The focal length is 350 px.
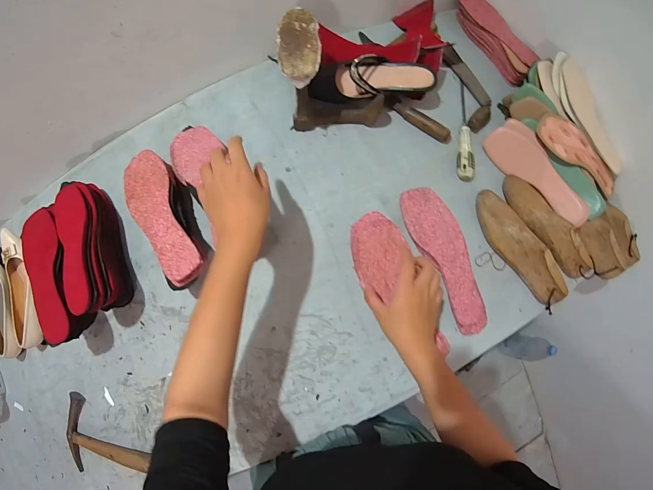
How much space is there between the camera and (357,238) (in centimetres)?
54.4

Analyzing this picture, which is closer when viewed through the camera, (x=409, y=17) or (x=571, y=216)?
(x=571, y=216)

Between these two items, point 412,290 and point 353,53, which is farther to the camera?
point 353,53

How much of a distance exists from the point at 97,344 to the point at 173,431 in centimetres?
36.6

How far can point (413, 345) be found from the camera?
406 mm

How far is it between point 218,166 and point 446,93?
0.498 meters

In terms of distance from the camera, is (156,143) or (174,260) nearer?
(174,260)

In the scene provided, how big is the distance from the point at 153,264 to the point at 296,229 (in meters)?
0.258

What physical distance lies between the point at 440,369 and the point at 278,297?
11.02 inches

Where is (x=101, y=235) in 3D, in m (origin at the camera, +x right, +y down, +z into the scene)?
(-0.361, -0.023, 0.486)

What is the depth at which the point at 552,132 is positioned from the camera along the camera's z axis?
53.3cm

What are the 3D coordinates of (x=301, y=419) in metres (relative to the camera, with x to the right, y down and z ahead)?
(-0.040, 0.279, 0.517)

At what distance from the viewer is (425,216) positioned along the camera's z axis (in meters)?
0.566

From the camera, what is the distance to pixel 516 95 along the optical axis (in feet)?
1.852

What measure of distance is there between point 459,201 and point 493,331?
0.237 meters

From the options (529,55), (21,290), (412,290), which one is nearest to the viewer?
(412,290)

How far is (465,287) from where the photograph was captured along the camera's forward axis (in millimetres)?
545

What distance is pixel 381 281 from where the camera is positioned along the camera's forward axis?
1.740ft

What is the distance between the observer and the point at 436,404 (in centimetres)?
37.4

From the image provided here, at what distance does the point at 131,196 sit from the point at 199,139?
148 millimetres

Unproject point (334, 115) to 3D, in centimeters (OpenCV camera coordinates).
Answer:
(1.5, -22.9, 59.5)

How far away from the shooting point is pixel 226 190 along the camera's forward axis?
37.1 cm

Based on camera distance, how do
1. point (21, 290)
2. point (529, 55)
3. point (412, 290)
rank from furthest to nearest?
point (529, 55)
point (21, 290)
point (412, 290)
